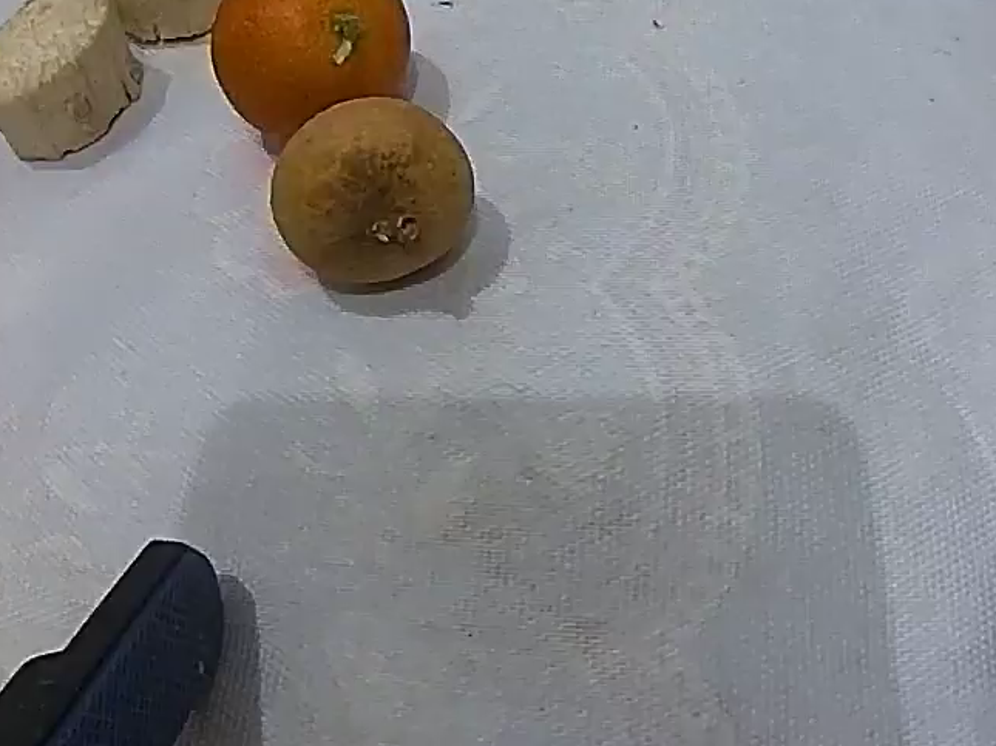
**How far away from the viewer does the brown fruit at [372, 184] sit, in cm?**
It's about 12.3 centimeters away.

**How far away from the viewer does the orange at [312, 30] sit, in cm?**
It's about 13.5 centimeters away.

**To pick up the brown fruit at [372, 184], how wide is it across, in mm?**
I'd estimate 28 millimeters.

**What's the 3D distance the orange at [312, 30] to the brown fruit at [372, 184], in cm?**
Approximately 3.1 centimeters.

